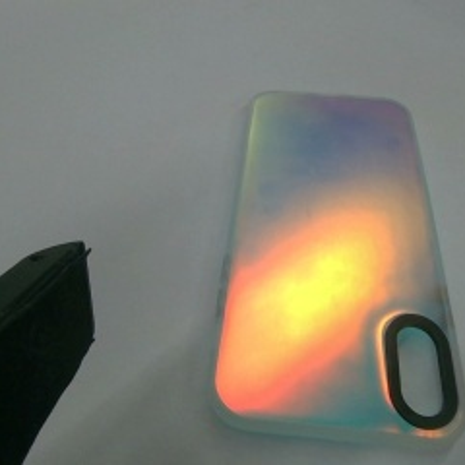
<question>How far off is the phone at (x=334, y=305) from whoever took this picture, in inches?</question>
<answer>5.6 in</answer>
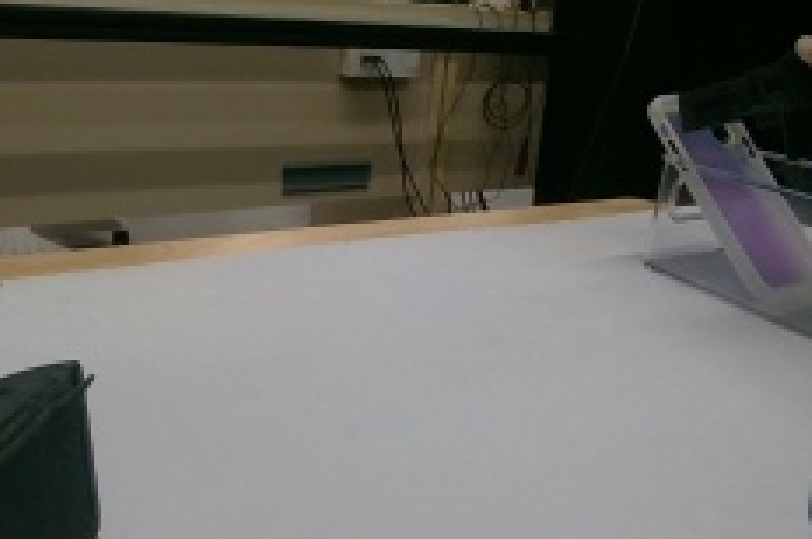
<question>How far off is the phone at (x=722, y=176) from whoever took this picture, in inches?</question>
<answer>17.6 in</answer>
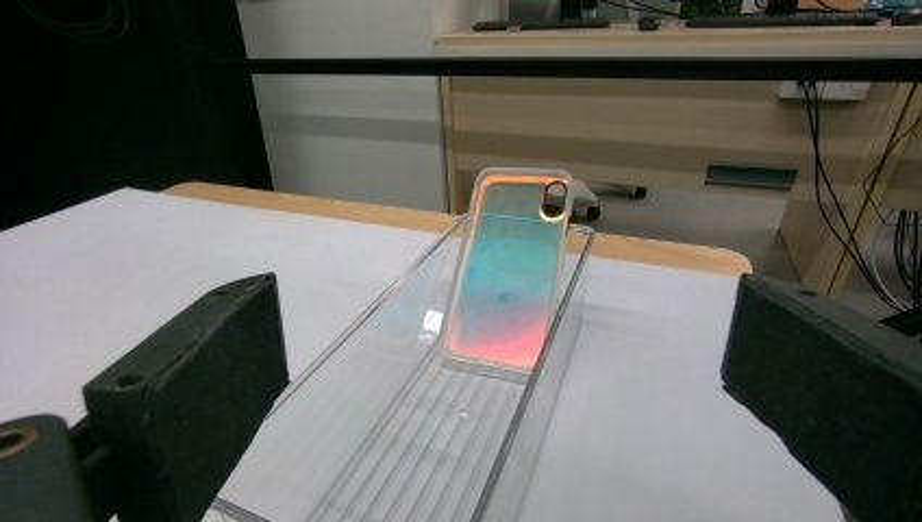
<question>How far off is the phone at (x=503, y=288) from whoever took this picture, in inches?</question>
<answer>13.1 in</answer>
